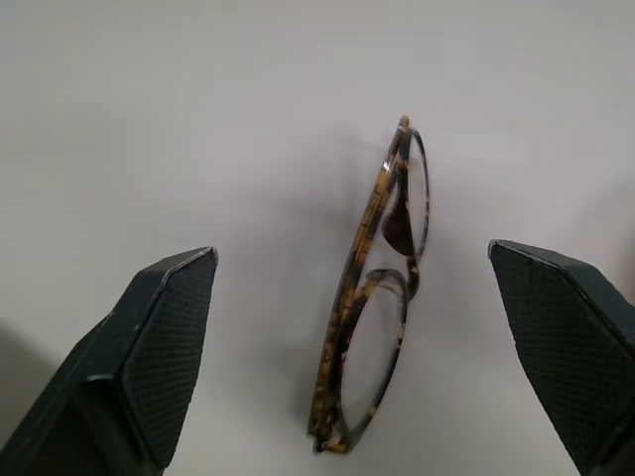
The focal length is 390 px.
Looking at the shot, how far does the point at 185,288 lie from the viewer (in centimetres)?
7.9

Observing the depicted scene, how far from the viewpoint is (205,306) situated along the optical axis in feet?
0.309

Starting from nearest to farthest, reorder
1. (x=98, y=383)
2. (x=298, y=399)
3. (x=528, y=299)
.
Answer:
1. (x=98, y=383)
2. (x=528, y=299)
3. (x=298, y=399)

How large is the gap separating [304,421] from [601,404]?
0.100 metres

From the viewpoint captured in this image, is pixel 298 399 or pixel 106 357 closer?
pixel 106 357

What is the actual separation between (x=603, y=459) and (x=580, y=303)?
0.96 inches

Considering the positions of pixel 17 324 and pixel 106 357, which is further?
pixel 17 324

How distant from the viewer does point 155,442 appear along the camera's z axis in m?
0.065

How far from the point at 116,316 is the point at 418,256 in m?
0.132

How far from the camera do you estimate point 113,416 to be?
0.058 meters

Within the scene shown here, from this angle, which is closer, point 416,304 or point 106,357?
point 106,357

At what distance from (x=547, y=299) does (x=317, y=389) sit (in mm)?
92

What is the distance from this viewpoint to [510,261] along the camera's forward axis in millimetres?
91

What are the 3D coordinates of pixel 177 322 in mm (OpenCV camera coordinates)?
(-26, 16, 74)

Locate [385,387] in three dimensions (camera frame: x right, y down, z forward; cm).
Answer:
(2.7, 5.6, 14.4)

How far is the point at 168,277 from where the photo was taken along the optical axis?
0.239ft

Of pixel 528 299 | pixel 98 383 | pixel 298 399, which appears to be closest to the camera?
pixel 98 383

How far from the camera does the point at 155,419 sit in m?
0.065

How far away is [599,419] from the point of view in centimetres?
6.2

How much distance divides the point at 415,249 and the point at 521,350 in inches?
3.34

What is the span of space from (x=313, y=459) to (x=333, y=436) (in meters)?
0.010

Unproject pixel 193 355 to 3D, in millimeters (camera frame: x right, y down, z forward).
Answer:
(-26, 26, 85)

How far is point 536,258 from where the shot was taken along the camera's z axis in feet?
0.265
